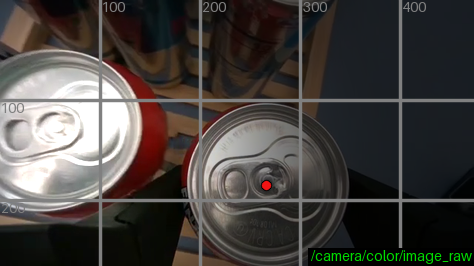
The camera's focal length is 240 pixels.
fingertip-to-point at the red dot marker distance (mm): 26
